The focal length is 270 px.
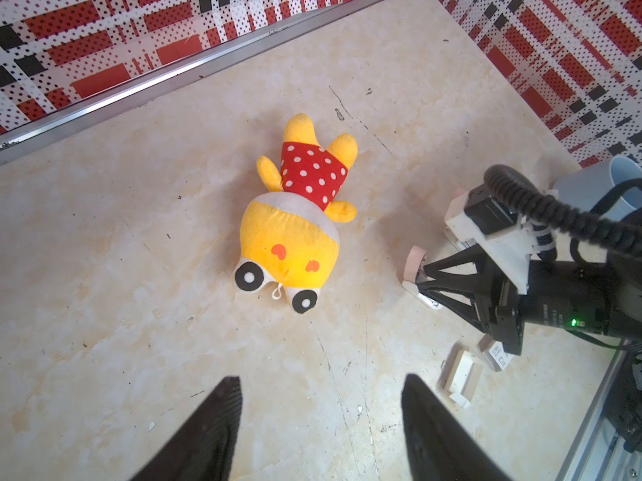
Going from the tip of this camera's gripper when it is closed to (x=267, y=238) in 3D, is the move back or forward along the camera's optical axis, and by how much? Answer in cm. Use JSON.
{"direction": "forward", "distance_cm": 18.1}

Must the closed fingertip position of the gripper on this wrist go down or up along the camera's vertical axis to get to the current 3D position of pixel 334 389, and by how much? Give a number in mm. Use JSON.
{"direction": "down", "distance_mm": 115}

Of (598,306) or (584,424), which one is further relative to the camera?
(584,424)

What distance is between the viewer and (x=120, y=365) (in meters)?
0.284

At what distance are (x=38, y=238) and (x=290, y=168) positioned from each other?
0.284 m

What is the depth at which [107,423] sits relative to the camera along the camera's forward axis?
26.9 centimetres

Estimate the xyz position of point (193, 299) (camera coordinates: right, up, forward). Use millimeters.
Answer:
(-148, -64, 315)

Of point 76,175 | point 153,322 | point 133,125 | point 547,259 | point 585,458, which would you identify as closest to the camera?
point 547,259

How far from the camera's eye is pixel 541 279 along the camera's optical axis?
0.793 feet

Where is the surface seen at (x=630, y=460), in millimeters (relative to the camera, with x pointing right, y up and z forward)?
(443, -295, 392)

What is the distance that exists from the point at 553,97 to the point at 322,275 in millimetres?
648

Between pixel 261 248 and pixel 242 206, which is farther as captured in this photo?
pixel 242 206

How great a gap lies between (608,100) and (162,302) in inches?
32.29

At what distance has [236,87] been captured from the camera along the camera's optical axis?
40.2 centimetres

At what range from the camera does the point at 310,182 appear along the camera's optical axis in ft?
1.044

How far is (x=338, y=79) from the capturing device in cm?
45.2

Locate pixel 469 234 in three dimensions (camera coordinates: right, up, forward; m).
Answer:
(0.130, 0.005, 0.238)

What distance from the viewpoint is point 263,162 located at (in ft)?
1.048

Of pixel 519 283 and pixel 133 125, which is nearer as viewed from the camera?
pixel 519 283

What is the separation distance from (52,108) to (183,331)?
32.6cm

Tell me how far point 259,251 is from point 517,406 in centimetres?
40.2

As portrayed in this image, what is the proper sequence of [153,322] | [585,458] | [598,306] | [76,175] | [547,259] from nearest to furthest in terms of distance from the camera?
[598,306]
[547,259]
[153,322]
[76,175]
[585,458]

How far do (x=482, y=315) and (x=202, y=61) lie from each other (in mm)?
499

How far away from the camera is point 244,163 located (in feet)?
1.226

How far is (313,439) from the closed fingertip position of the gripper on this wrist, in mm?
266

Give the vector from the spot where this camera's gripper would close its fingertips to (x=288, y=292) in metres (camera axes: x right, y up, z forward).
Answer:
(-0.035, -0.003, 0.208)

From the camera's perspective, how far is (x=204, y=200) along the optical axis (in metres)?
0.348
